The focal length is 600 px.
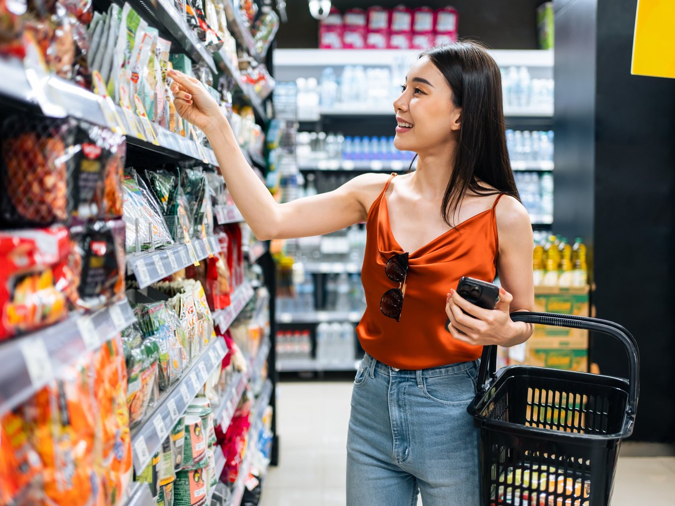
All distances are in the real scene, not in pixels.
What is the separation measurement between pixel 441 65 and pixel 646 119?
2773 mm

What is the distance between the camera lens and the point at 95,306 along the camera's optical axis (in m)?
0.84

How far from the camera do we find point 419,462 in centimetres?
138

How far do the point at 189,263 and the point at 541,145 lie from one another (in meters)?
4.63

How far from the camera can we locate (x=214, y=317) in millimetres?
1906

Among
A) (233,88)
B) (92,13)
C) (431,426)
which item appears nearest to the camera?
(92,13)

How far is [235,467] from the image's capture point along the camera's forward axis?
216cm

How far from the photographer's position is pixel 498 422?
121 centimetres

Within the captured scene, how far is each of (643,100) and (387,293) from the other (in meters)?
3.05

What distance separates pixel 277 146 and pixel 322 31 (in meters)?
2.61

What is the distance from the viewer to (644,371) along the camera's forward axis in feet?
12.3

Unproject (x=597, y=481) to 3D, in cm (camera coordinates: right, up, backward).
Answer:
(50, -44, -115)

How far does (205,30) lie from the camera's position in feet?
5.88

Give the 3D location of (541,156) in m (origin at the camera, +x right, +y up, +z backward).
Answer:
(1.85, 0.88, -5.42)

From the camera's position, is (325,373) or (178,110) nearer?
(178,110)

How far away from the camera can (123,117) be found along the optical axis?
3.34 ft

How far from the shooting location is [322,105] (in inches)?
212

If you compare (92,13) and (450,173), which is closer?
(92,13)

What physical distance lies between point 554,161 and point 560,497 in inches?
136

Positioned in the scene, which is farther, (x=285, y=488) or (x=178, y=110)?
(x=285, y=488)

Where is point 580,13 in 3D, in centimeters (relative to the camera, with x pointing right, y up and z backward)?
(157, 155, -387)

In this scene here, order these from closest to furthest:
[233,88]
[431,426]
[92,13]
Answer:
[92,13] → [431,426] → [233,88]

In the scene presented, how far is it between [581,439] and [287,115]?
344 cm
